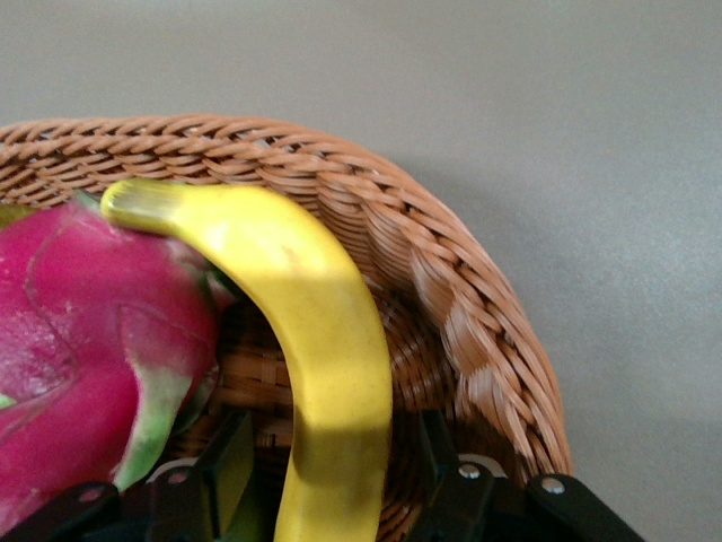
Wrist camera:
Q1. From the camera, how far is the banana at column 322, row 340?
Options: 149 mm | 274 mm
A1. 149 mm

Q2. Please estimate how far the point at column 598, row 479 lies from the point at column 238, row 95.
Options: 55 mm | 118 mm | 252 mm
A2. 252 mm

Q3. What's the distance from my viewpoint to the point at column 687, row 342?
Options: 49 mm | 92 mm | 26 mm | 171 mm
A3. 171 mm

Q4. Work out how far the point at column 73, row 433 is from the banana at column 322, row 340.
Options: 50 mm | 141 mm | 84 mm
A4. 84 mm

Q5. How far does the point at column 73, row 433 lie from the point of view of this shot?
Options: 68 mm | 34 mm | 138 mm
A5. 138 mm

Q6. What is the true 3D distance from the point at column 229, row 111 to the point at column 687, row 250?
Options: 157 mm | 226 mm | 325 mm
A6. 226 mm

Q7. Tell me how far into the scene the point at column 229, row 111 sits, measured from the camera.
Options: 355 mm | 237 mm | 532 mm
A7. 237 mm

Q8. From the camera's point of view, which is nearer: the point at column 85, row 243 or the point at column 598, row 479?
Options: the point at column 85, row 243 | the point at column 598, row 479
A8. the point at column 85, row 243

